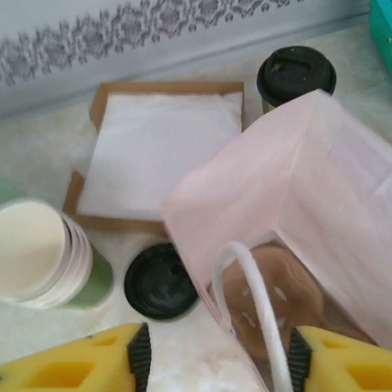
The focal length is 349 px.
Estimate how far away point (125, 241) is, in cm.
45.7
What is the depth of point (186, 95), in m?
0.498
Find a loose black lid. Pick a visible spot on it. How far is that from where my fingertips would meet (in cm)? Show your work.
Where the fingertips would meet: at (220, 341), depth ≈ 9.4 cm
Loose black lid: at (162, 282), depth ≈ 41.2 cm
Forward = object depth - fingertip depth = 41.2 - 9.4 = 31.8 cm
Right of the fingertips ≈ -6.7 cm
Down from the fingertips ≈ 4.6 cm
Distance = sqrt(forward^2 + right^2 + down^2) = sqrt(31.8^2 + (-6.7)^2 + 4.6^2) = 32.8 cm
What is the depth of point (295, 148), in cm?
23.7
